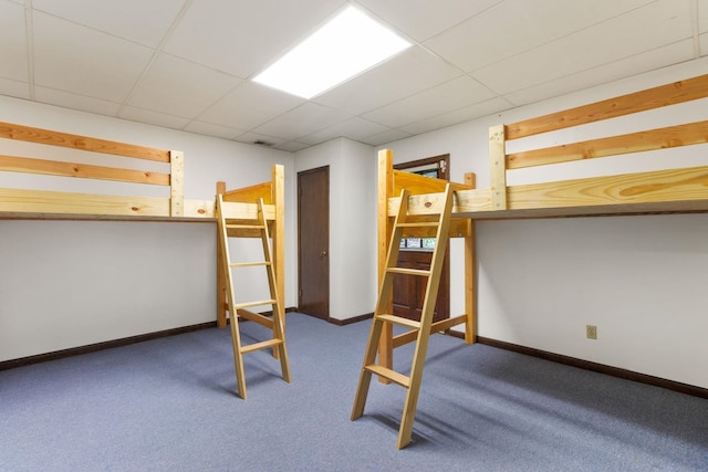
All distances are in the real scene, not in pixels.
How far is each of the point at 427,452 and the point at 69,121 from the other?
14.1 feet

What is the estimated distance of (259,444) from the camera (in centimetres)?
198

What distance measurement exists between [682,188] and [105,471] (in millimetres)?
3187

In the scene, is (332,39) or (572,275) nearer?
(332,39)

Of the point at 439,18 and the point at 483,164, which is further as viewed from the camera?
the point at 483,164

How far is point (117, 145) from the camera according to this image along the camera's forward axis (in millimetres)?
2396

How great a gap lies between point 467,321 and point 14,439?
12.3 ft

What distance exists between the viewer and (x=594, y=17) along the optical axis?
6.58 feet

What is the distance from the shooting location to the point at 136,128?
377 centimetres

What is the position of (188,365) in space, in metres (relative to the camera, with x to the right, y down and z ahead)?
(-1.56, 1.22, 3.16)

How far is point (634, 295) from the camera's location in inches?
110

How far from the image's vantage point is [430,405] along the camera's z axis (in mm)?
2432

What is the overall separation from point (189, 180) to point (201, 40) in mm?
2317

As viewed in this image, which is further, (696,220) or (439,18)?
(696,220)

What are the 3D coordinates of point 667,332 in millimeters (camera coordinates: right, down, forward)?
(2467, 757, 2643)

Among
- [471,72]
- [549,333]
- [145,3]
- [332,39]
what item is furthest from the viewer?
[549,333]

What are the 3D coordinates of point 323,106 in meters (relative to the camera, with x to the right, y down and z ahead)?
(-0.31, -1.32, 3.41)

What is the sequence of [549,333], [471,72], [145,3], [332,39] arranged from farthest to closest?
[549,333]
[471,72]
[332,39]
[145,3]

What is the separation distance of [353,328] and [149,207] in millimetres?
2769

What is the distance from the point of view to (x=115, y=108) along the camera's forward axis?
340 centimetres

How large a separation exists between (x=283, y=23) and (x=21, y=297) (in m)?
3.49

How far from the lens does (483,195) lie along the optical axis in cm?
219

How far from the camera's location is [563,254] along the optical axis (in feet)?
10.4
